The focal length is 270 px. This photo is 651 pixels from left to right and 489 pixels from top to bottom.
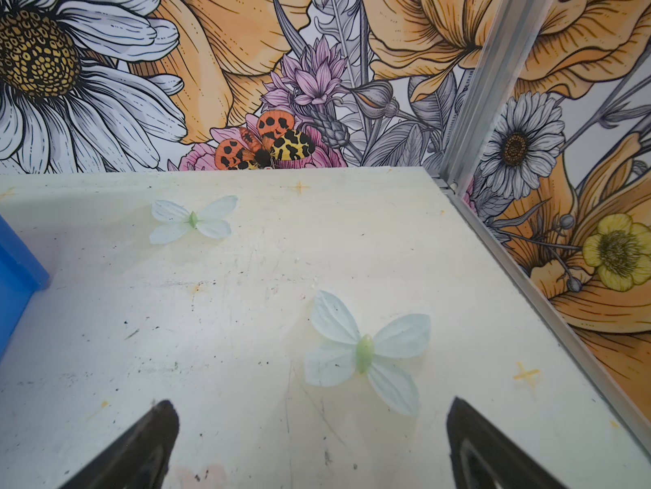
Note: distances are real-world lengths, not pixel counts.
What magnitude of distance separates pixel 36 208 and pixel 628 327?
2.100 feet

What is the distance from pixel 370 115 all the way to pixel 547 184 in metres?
0.238

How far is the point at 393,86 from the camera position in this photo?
39.8cm

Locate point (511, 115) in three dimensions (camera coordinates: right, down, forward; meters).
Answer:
(0.246, -0.160, 0.386)

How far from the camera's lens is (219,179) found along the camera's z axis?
1.273 feet

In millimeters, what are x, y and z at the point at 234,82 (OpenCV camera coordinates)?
(-121, -198, 362)

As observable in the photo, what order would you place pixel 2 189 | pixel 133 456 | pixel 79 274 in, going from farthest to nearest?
1. pixel 2 189
2. pixel 79 274
3. pixel 133 456

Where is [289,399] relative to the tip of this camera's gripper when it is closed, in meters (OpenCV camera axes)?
(-0.020, 0.048, 0.097)

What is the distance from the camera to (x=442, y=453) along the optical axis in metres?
0.174

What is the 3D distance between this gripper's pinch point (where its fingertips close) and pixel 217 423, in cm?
11.9

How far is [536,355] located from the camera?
230mm

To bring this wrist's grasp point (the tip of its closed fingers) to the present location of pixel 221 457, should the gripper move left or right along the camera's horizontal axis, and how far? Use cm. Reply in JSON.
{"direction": "left", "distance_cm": 5.8}

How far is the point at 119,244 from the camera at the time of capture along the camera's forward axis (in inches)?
11.13

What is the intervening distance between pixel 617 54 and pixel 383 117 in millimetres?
234

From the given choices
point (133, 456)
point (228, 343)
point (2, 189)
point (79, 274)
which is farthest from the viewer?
point (2, 189)

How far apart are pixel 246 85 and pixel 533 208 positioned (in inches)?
15.52

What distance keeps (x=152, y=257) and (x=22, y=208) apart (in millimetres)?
200

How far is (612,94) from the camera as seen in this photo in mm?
275

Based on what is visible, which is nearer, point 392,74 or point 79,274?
point 79,274

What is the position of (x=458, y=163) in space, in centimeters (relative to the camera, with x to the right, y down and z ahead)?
(21.1, -12.0, 45.5)

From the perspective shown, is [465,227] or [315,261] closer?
[315,261]

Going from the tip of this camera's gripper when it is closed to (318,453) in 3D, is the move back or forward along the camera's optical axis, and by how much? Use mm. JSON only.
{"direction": "forward", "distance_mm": 75}

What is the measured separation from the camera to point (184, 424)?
0.562 feet

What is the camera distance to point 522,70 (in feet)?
1.203

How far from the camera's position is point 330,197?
0.373m

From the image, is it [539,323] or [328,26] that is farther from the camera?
[328,26]

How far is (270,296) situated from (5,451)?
0.190 meters
